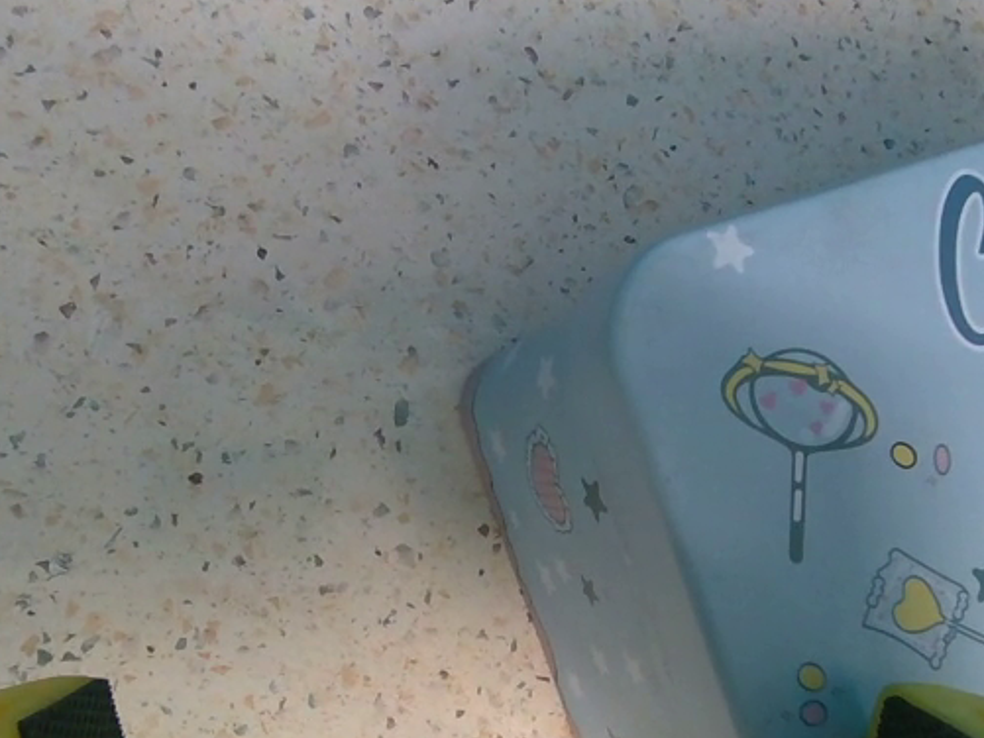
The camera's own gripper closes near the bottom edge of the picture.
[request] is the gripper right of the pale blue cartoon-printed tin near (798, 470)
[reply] no
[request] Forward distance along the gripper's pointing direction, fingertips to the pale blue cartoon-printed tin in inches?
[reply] 0.5 inches
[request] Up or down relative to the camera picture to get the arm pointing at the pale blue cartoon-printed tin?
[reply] up
